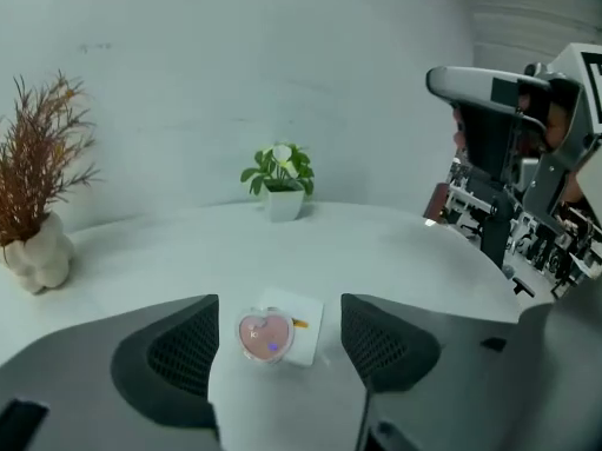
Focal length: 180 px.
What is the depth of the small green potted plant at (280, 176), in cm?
32.6
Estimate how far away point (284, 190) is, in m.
0.322
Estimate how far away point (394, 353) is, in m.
0.044
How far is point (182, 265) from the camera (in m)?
0.225
